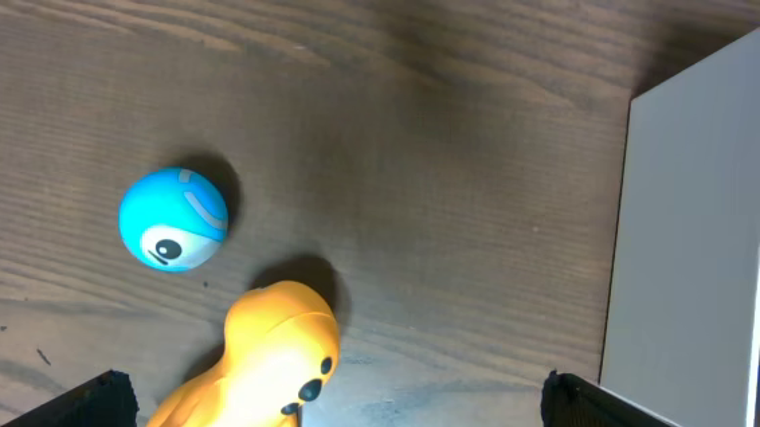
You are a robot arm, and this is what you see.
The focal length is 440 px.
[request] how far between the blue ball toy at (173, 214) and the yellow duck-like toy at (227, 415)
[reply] Estimated: 0.105 metres.
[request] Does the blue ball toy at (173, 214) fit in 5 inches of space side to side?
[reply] Yes
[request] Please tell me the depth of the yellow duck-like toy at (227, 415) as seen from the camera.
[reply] Approximately 0.212 metres.
